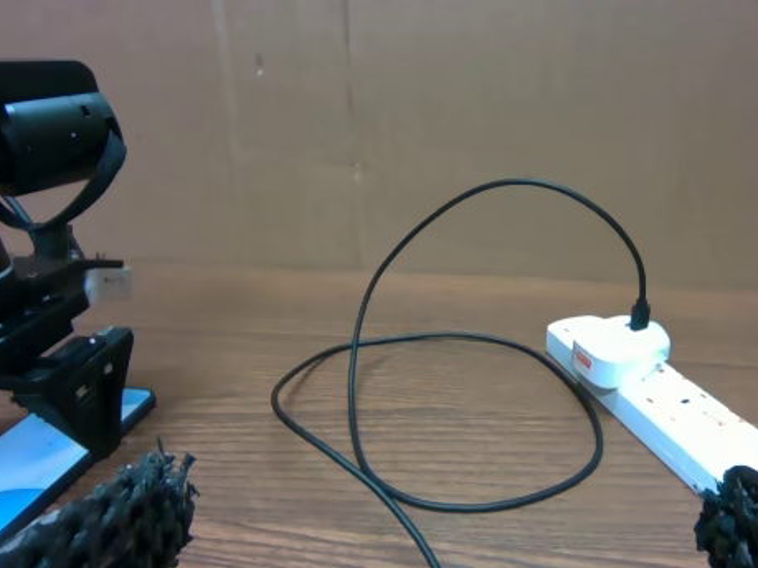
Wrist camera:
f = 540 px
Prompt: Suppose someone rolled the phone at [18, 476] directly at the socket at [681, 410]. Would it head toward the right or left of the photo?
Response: right

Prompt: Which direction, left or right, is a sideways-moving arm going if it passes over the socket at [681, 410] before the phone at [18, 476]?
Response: left

